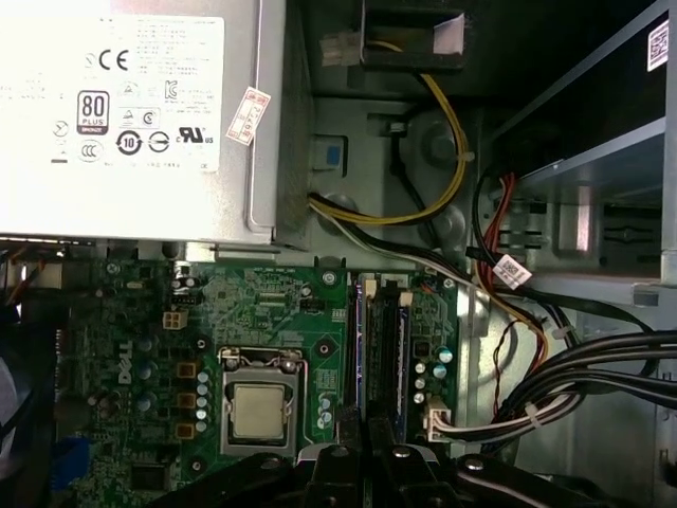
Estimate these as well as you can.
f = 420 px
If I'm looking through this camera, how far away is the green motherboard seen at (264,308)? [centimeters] 25.4
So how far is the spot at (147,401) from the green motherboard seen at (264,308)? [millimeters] 90
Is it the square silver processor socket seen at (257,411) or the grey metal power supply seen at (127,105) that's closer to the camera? grey metal power supply
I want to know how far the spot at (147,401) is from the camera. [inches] 9.9
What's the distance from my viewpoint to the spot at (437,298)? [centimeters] 25.5
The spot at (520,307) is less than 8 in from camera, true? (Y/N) N
